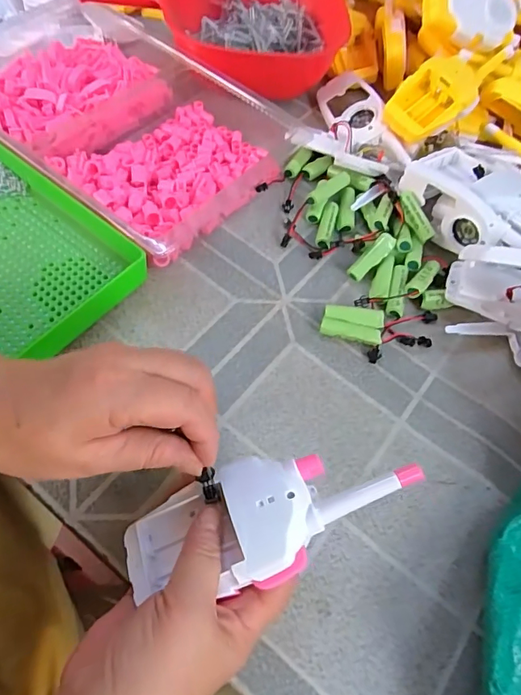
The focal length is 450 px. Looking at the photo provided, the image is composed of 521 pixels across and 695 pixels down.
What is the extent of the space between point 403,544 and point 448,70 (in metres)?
0.455

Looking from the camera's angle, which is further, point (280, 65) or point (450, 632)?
point (280, 65)

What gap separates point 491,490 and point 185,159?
0.394 m

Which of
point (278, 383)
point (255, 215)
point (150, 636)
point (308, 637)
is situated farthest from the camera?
point (255, 215)

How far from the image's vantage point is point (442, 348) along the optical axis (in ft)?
1.291

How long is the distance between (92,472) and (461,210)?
36.3cm

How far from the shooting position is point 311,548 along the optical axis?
308 mm

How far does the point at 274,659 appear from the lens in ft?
0.908

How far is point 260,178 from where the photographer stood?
0.436 m

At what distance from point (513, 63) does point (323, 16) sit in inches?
9.06

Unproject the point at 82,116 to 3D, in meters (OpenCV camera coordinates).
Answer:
(-0.170, -0.220, 0.430)

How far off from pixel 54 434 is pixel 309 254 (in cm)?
28.8

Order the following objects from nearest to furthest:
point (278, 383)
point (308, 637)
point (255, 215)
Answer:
point (308, 637), point (278, 383), point (255, 215)

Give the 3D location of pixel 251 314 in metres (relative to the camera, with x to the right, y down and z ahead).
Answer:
(-0.008, -0.028, 0.392)

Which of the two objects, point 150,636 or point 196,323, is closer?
point 150,636

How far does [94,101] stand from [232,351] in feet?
0.952

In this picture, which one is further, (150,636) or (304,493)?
(304,493)

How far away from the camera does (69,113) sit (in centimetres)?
43.6

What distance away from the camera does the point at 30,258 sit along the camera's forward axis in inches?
15.04

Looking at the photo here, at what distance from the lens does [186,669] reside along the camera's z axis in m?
0.203

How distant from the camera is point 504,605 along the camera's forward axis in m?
0.268

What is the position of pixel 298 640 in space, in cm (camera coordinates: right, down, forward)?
(2.4, 18.3, 28.2)

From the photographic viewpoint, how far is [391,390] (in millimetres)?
370
